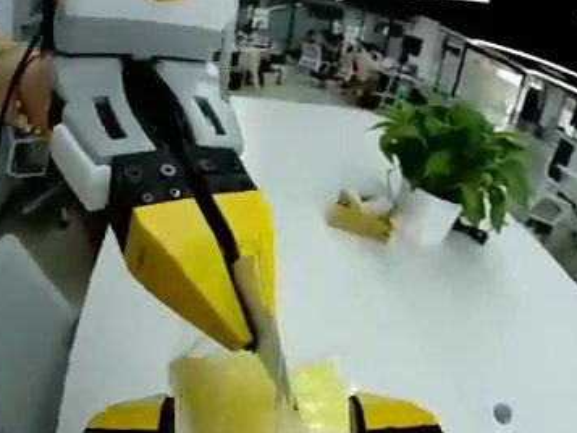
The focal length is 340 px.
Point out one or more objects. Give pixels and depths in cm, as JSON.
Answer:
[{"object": "white table", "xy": [471, 336], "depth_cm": 50.9}, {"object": "potted plant", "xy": [454, 167], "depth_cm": 60.1}]

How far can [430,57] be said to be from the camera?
5271 mm

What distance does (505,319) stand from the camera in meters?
0.562

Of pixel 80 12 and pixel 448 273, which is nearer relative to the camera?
pixel 80 12

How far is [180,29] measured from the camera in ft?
0.433

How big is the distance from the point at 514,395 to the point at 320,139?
104.6 cm

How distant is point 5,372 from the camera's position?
256mm

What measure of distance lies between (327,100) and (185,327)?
16.409 ft

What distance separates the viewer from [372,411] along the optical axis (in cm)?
8.5

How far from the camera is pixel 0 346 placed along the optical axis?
0.264m

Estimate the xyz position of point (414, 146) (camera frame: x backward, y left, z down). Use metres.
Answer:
(-0.648, -0.255, -0.145)

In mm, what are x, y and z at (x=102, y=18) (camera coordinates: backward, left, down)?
(-105, 72, -82)

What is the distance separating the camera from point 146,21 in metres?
0.119

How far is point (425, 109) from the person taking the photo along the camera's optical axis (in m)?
0.633

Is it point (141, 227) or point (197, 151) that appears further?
point (197, 151)

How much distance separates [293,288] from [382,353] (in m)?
0.179

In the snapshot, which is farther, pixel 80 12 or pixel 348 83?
pixel 348 83

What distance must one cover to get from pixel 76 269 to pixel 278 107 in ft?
4.221
